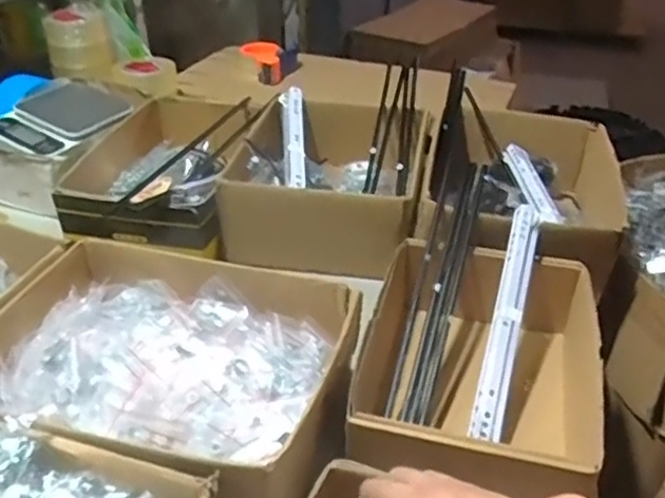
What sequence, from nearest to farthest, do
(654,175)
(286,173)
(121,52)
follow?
(286,173)
(654,175)
(121,52)

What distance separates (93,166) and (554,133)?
715 millimetres

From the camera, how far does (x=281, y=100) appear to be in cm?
109.8

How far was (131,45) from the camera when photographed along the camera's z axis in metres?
1.33

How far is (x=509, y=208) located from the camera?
3.048 feet

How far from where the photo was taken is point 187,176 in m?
1.00

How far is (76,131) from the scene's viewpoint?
1.06 meters

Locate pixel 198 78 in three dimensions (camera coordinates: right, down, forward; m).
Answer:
(-0.269, -0.343, 1.339)

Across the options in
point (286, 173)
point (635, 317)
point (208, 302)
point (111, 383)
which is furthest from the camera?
point (286, 173)

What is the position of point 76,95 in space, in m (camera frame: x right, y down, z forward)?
(-0.428, -0.257, 1.113)

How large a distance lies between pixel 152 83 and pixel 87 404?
802 mm

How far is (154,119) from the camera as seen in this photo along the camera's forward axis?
3.696 feet

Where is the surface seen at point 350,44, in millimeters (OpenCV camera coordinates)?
(73, -811, 2643)

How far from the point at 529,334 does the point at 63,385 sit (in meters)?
0.52

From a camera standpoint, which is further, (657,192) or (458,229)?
(657,192)

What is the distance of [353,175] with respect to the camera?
106.2 centimetres

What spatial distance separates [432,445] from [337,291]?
0.667ft

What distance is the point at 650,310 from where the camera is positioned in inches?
31.61

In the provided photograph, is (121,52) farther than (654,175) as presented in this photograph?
Yes

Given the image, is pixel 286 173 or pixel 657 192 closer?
pixel 286 173

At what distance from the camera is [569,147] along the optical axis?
3.454 ft

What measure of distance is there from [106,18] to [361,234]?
0.79 meters

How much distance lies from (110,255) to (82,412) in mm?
212
